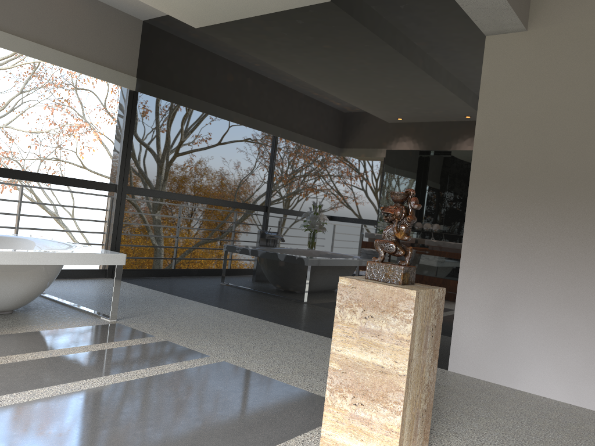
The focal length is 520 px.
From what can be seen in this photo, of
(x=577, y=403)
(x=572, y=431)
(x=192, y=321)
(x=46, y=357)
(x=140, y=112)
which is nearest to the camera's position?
(x=572, y=431)

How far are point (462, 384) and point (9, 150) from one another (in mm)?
6029

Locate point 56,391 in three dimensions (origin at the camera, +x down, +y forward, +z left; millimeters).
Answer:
(788, 2336, 1094)

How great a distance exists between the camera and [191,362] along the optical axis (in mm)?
3031

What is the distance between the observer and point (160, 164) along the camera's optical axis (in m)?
5.56

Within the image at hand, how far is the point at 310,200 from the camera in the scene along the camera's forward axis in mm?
4332

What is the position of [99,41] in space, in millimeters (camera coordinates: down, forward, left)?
(-1901, 5552, 2138)

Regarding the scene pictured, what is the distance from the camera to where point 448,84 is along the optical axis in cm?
368

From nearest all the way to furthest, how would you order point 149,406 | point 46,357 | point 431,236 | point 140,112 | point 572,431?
point 149,406 < point 572,431 < point 46,357 < point 431,236 < point 140,112

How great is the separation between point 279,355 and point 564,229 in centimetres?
197

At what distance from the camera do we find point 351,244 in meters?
4.06

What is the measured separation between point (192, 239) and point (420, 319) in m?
3.62

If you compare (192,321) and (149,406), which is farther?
(192,321)

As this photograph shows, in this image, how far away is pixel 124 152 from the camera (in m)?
5.92

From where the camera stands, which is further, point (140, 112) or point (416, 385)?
point (140, 112)

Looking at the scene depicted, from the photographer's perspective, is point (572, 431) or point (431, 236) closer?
point (572, 431)

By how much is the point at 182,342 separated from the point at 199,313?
1.04 meters

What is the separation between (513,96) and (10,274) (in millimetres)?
3549

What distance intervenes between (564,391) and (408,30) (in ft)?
8.87

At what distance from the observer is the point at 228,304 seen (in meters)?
4.81

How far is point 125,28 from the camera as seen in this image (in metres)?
5.79

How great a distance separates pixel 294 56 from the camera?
4.55 m

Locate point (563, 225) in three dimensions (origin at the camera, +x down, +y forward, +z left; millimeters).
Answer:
(48, 3169, -1635)
